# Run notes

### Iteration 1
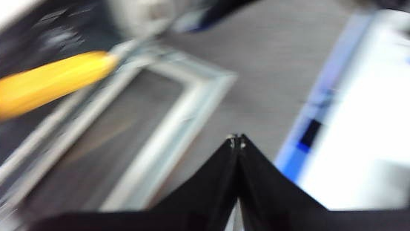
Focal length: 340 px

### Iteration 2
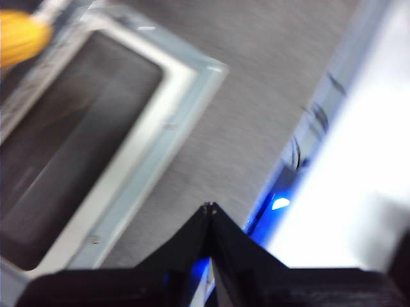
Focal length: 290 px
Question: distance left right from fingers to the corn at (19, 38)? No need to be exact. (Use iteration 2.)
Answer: 6 in to the left

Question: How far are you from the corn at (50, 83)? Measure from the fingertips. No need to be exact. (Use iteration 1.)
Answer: about 14 in

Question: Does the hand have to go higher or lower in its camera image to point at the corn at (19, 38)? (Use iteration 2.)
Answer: up

